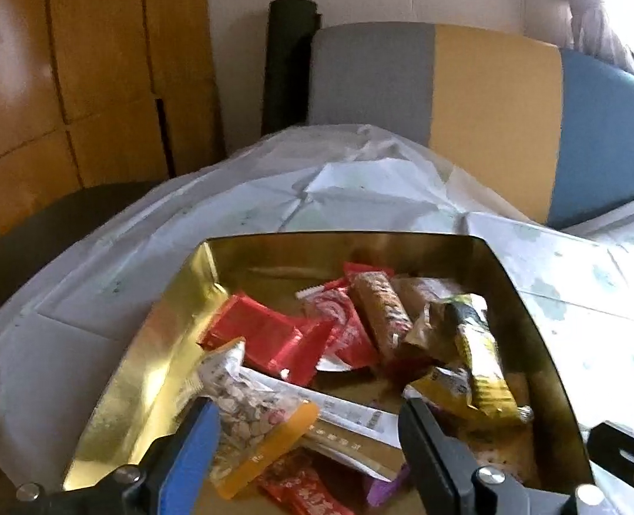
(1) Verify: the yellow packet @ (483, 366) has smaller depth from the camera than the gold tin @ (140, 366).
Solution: yes
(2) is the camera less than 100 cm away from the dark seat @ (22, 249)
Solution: yes
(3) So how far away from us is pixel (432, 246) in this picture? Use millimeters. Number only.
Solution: 326
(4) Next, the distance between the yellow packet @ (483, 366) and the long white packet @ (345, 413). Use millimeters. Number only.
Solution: 85
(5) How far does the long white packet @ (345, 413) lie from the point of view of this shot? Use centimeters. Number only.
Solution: 19.3
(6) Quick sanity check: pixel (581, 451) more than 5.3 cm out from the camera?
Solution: yes
